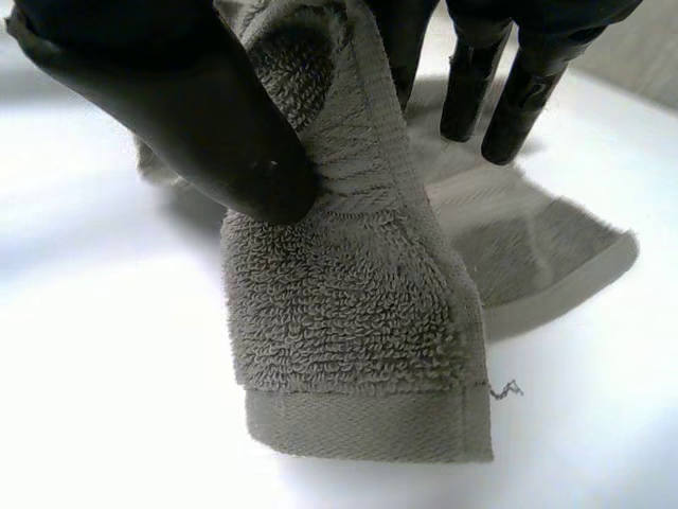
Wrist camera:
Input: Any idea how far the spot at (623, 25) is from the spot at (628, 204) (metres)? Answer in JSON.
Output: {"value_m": 0.343}
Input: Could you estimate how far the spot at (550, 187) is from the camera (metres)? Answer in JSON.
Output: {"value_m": 0.398}
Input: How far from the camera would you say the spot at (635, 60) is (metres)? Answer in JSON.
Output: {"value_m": 0.571}
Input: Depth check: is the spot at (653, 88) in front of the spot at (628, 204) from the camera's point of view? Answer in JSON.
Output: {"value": false}
